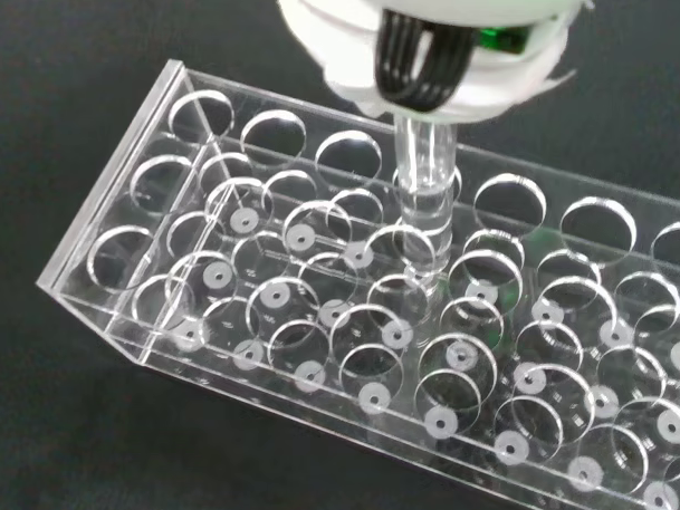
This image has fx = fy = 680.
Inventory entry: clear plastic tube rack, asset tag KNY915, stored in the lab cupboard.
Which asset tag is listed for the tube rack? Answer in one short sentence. The tube rack's asset tag is KNY915.
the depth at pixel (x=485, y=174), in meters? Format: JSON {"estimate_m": 0.193}
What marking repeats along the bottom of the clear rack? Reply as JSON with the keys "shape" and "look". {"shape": "round discs with a small dark centre", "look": "pale and frosted"}
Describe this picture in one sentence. A white gripper with a black ribbed part holds a clear tube containing some liquid at a transparent rack full of round holes, set on a dark surface.
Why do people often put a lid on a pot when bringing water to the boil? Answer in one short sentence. A lid keeps the heat in, so the water boils sooner.
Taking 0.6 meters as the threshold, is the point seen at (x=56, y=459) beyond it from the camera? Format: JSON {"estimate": false}
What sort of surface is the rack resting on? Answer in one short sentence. It is resting on a plain, dark, nearly black surface.
